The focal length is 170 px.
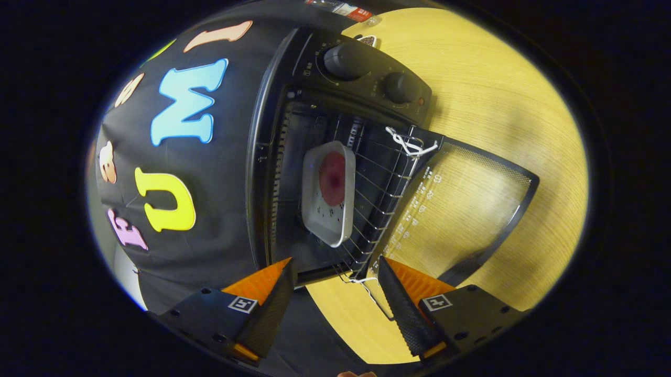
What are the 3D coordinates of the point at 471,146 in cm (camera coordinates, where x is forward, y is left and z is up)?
(11.4, -12.1, 4.7)

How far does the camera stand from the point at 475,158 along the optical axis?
0.13 m

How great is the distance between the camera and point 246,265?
0.65 metres

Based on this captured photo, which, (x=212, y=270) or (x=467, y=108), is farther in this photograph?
(x=212, y=270)

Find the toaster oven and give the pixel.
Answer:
[293, 173]

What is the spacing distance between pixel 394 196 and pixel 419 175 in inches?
2.24

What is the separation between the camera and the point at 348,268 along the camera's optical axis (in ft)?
0.80

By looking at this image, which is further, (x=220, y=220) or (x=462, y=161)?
(x=220, y=220)

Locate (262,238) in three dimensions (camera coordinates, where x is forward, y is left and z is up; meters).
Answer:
(0.150, 0.078, -0.054)

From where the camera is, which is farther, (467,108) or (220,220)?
(220,220)

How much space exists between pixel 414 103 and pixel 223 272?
0.98 meters

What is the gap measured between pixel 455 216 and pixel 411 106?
0.481 feet

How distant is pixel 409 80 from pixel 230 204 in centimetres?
66.4

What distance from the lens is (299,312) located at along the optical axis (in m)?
0.52

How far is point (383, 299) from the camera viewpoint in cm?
23.0

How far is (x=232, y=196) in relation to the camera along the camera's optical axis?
0.53m

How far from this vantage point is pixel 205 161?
1.435 feet

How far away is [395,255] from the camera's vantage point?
22.8 centimetres
